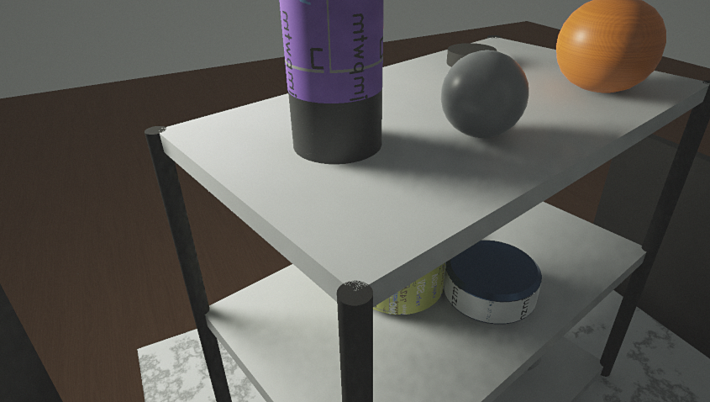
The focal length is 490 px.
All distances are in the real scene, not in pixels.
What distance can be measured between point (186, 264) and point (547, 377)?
1.475 feet

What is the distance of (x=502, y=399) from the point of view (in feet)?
1.88

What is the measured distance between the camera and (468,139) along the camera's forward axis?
1.094ft

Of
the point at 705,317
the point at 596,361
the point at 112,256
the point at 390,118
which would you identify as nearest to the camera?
the point at 390,118

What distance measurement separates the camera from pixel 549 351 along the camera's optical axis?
63.0cm

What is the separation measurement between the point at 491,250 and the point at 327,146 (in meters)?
0.23

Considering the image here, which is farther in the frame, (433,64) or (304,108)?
(433,64)

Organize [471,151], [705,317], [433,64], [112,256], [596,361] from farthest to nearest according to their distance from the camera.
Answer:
[112,256]
[705,317]
[596,361]
[433,64]
[471,151]

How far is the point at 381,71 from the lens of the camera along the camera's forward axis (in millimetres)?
297

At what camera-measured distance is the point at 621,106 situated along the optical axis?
0.38 meters

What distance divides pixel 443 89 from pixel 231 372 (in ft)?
1.57

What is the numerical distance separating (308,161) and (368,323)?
13.2 cm

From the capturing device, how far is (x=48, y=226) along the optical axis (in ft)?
8.08

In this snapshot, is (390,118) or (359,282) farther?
(390,118)

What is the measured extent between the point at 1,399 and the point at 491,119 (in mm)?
518

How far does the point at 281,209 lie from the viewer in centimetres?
26.2

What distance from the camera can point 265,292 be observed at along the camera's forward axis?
47.1cm

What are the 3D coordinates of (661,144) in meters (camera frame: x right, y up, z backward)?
(0.550, 0.102, -0.875)

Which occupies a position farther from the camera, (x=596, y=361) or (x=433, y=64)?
(x=596, y=361)

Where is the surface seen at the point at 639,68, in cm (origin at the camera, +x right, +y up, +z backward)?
(21.4, 10.0, -36.7)

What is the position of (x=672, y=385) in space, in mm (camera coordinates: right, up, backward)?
(391, -227, -600)

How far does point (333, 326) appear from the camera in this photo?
43.1 cm

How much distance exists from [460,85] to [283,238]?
14.9 cm
